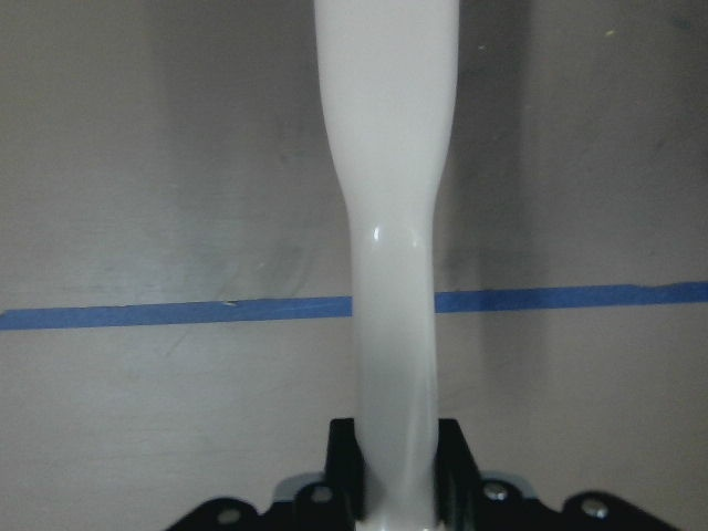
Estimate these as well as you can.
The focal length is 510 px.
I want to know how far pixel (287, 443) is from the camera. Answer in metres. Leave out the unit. 0.250
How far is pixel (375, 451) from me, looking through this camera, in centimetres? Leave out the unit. 13.2
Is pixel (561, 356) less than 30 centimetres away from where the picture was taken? yes
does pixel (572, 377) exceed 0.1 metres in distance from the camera yes
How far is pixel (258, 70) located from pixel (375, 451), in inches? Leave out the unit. 6.2
